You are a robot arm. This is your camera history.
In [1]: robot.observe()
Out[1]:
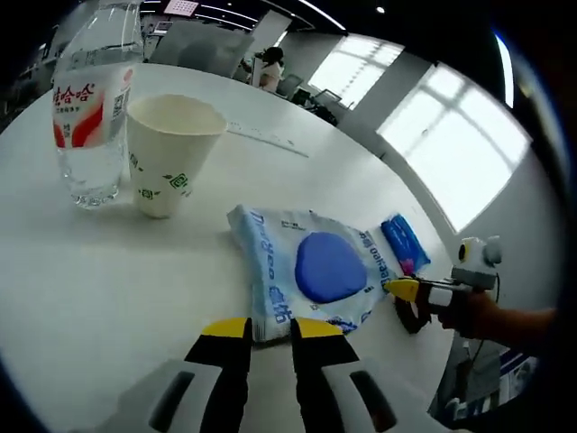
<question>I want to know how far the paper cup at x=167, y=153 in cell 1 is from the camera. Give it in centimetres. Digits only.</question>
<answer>9.5</answer>
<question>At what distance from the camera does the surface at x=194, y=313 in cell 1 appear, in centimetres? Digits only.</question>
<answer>11.2</answer>
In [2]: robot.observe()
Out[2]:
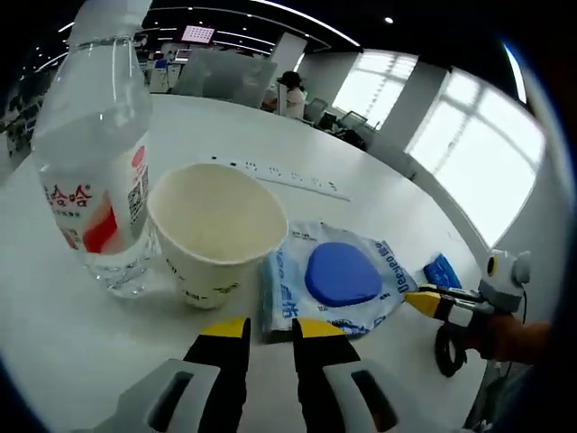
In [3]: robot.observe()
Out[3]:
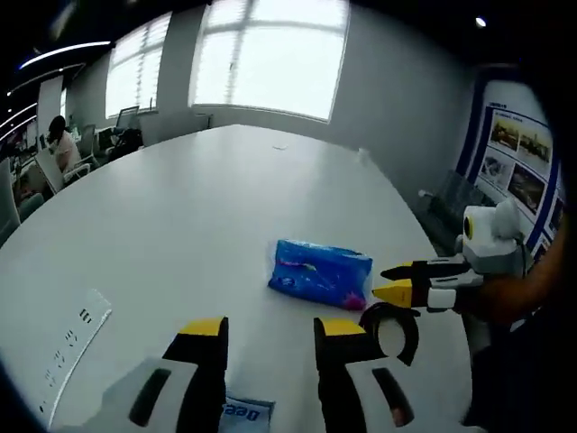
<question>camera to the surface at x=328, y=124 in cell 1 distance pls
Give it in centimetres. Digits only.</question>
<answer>63.4</answer>
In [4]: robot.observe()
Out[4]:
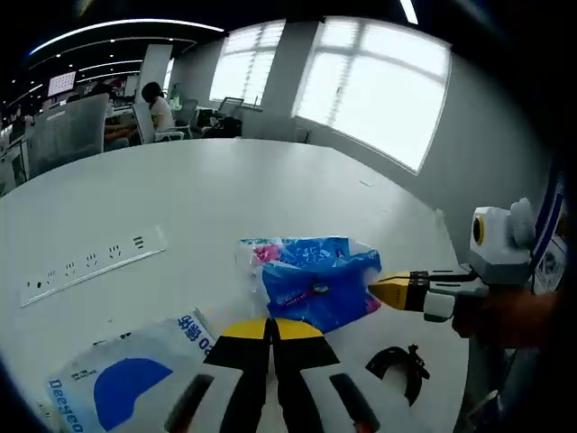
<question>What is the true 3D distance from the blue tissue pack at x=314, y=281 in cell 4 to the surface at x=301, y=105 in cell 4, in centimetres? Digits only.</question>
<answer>275.0</answer>
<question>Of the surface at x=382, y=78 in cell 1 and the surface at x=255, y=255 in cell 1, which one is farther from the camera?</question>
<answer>surface at x=382, y=78 in cell 1</answer>
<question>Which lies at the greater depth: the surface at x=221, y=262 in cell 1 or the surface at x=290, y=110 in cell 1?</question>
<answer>surface at x=290, y=110 in cell 1</answer>
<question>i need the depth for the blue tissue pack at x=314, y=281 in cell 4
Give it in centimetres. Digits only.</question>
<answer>11.5</answer>
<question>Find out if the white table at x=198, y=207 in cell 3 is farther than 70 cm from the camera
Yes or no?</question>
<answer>No.</answer>
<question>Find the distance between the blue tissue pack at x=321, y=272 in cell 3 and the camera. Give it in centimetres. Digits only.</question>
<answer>23.3</answer>
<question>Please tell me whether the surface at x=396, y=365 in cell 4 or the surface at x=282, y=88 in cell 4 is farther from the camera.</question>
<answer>surface at x=282, y=88 in cell 4</answer>
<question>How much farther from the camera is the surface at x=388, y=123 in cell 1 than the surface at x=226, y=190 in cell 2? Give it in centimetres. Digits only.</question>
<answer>199.7</answer>
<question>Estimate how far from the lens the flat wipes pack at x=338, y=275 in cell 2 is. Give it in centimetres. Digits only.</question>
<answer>17.5</answer>
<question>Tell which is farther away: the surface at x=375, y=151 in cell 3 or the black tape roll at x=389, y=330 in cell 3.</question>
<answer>surface at x=375, y=151 in cell 3</answer>
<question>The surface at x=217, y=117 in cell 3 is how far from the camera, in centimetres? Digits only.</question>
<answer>195.5</answer>
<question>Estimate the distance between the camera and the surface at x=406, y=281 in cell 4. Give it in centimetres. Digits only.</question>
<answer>13.3</answer>
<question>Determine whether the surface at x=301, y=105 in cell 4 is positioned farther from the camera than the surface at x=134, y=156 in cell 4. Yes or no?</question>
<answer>Yes.</answer>
